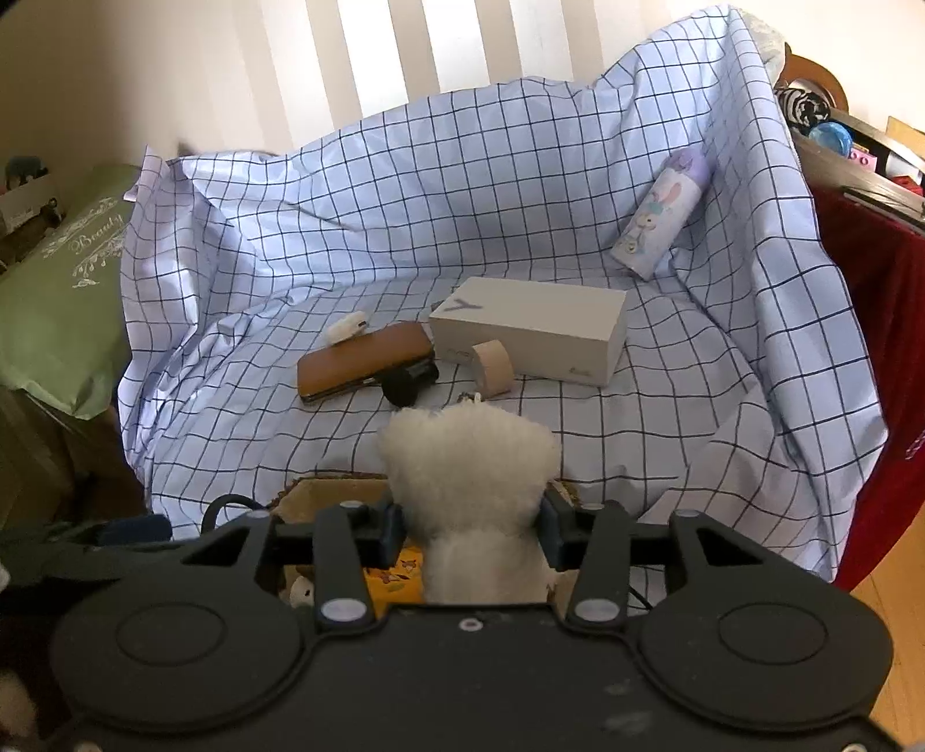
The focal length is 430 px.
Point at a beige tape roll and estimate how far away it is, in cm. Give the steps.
Location: (492, 367)
Opposite edges: (483, 342), (500, 393)
Apparent span = sqrt((500 - 483)^2 + (393 - 342)^2) = 54 px
True span: about 4.7 cm
Depth = focal length * true span / apparent span = 430 * 4.7 / 54 = 37.4 cm
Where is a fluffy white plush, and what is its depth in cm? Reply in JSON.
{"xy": [470, 471], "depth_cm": 10.9}
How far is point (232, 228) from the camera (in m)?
0.59
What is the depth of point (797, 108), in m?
0.30
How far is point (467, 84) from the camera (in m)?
0.54
